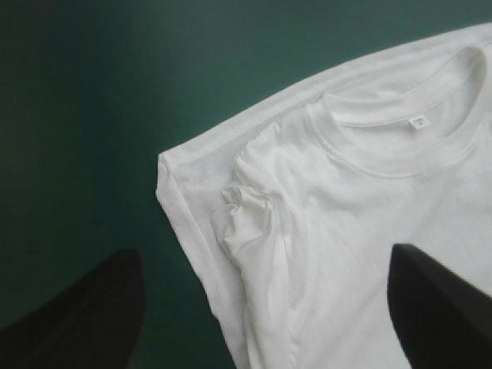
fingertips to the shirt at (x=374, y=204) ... 27.4 centimeters.
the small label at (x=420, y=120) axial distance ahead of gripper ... 27.9 centimeters.
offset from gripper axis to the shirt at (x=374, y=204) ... Right 10.2 centimeters / down 9.3 centimeters.
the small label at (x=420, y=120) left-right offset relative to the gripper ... Right 15.0 centimeters.
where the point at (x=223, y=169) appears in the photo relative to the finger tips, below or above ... Above.
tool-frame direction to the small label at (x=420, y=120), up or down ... Down.
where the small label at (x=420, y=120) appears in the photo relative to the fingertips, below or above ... Above.
